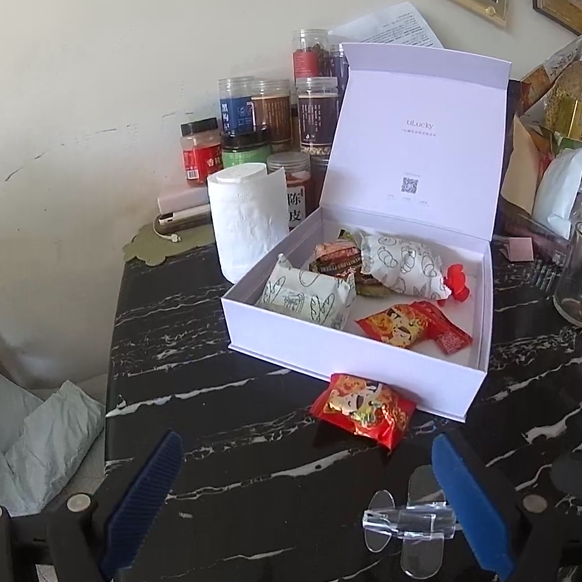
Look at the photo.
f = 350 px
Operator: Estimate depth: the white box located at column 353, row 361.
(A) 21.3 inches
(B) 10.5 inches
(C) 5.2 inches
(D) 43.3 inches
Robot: (B)
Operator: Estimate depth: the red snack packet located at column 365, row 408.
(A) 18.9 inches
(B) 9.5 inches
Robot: (B)
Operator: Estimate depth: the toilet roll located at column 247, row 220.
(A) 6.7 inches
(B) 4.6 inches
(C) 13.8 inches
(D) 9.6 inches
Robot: (C)
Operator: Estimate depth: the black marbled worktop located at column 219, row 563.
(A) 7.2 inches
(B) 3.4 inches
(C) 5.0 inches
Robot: (A)
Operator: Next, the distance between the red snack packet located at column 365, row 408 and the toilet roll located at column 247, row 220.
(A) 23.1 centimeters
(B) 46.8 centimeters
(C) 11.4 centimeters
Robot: (A)
